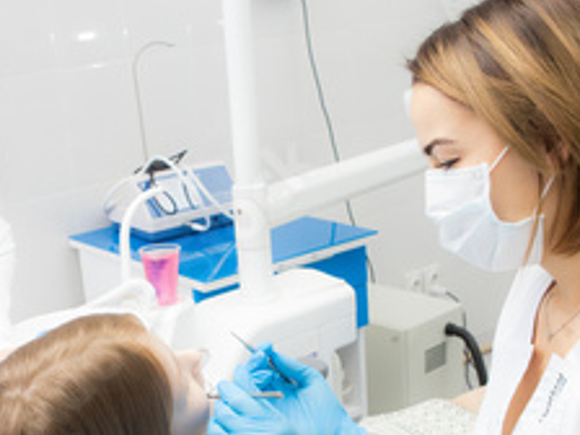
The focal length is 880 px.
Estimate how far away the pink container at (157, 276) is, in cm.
174.3
